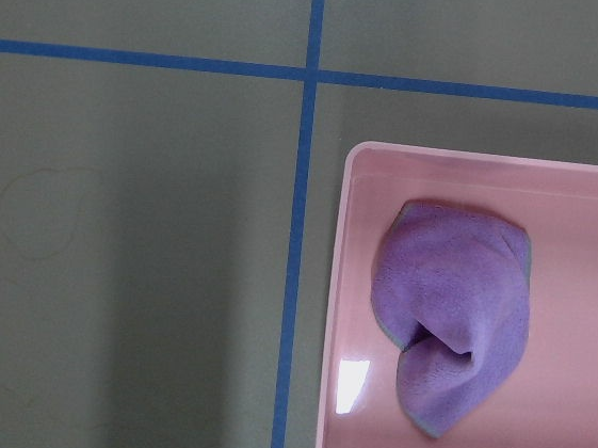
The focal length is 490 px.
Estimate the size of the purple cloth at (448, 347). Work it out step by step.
True size ~ 16.9 cm
Edges: (446, 430), (452, 209)
Size in pixels = sqrt((452 - 446)**2 + (430 - 209)**2) = 221 px
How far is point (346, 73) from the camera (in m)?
0.39
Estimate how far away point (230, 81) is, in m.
0.39
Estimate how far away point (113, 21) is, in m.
0.39
